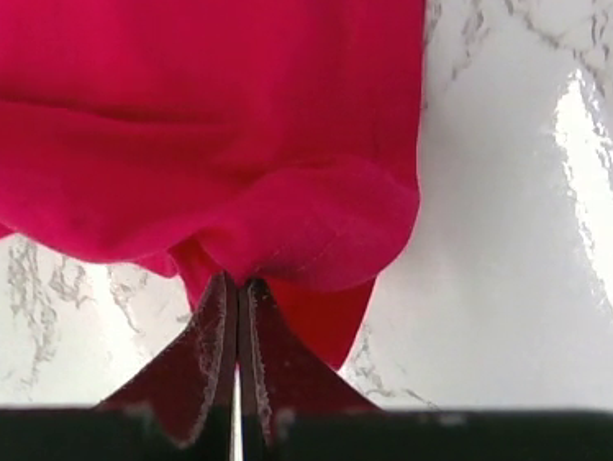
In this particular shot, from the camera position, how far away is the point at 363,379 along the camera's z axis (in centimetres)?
23.2

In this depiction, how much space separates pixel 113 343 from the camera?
0.851 feet

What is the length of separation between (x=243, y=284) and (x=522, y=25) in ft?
0.38

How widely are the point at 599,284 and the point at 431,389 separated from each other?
6.4 centimetres

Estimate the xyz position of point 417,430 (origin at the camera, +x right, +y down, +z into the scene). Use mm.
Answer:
(6, 10, 34)

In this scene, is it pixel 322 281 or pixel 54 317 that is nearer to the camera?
pixel 322 281

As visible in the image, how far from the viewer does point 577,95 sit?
0.627 ft

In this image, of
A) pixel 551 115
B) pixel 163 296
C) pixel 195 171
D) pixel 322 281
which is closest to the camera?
pixel 322 281

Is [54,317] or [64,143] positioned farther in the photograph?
[54,317]

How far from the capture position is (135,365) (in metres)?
0.26

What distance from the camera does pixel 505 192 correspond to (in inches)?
8.01

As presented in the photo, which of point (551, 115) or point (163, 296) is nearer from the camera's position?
point (551, 115)

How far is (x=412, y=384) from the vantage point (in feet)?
0.75

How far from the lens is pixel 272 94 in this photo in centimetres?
20.9

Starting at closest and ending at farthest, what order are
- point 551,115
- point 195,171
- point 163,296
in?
point 551,115 < point 195,171 < point 163,296

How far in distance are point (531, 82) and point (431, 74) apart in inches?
1.14

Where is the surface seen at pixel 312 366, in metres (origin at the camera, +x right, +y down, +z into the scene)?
(0.001, 0.019, 0.093)

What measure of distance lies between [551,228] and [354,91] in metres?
0.07

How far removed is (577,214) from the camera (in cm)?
19.9

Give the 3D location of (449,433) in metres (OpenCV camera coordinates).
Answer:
(0.007, 0.011, 0.034)

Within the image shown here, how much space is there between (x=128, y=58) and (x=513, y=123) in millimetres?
130

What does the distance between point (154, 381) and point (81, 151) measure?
15.5cm

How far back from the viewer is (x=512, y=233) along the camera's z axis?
20.6cm
